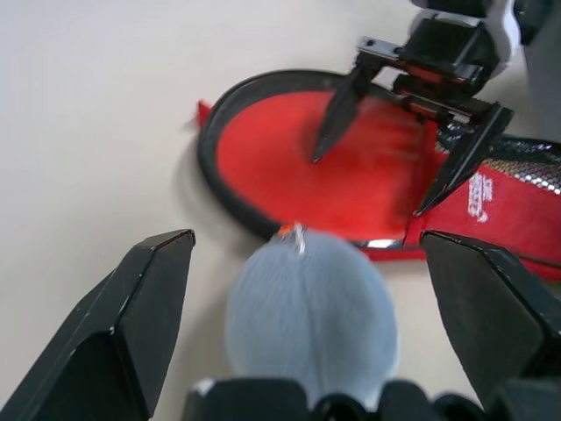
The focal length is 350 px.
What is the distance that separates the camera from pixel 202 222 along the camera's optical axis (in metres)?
0.208

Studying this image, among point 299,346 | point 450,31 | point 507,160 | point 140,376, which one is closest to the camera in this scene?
point 140,376

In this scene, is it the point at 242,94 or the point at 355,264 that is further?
the point at 242,94

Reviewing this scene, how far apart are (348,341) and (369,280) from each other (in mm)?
27

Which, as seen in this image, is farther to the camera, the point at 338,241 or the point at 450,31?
the point at 450,31

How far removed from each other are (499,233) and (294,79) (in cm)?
18.4

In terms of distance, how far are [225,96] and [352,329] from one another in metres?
0.200

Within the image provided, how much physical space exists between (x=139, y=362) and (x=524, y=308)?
0.072 meters

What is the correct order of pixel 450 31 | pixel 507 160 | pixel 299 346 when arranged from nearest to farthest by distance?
1. pixel 299 346
2. pixel 450 31
3. pixel 507 160

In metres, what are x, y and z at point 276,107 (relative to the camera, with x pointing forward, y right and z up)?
(0.262, -0.002, 0.081)

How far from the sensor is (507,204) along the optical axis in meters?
0.210

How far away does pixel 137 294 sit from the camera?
6.5 centimetres

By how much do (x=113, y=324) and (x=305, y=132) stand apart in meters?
0.209

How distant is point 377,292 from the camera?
0.442 ft

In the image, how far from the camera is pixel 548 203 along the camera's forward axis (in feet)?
0.693

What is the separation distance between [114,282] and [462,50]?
0.198 meters

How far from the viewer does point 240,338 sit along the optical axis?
0.424 feet

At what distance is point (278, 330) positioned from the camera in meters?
0.125

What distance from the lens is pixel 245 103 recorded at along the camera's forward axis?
0.858 ft

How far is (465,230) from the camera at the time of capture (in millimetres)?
201

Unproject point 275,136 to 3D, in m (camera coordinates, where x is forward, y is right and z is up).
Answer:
(0.244, -0.003, 0.055)

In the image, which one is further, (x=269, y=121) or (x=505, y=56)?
(x=269, y=121)

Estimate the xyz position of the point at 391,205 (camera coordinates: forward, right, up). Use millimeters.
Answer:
(212, 69, 5)
